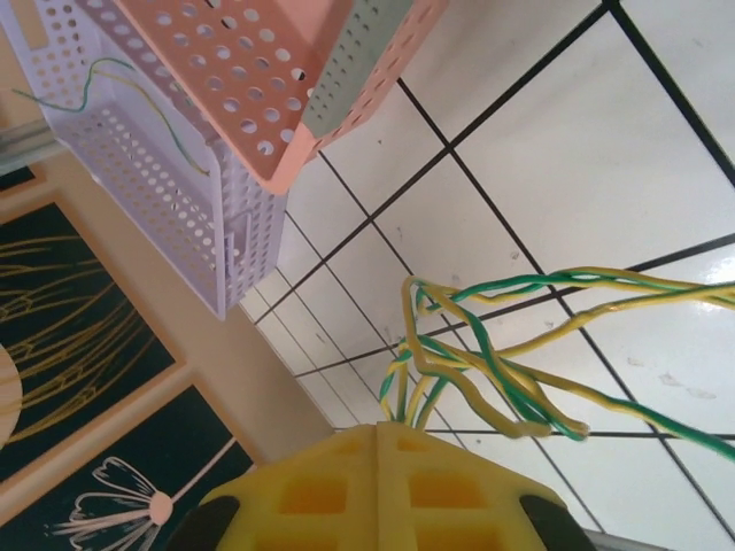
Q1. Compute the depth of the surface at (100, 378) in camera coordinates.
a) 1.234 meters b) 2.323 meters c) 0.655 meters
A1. c

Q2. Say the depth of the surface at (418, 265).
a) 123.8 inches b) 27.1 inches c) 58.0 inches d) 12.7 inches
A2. d

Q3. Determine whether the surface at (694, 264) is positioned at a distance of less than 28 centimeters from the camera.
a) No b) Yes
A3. b

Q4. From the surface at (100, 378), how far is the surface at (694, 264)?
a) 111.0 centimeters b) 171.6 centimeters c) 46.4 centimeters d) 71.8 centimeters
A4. d

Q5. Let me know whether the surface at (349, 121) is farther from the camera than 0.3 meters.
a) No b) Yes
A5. a

